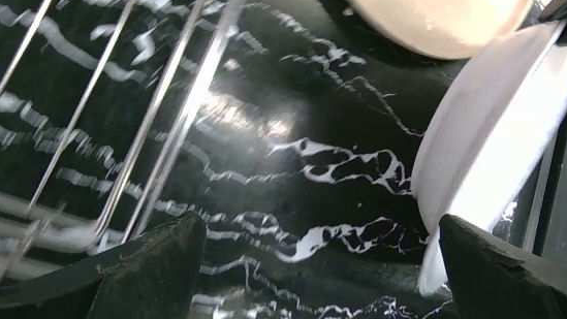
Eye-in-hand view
Suppose the dish rack @ (33, 224) gets nudged to the left in the picture; would it end up more centred? no
If the camera pans right, will the dish rack @ (33, 224) drift toward the middle of the frame? no
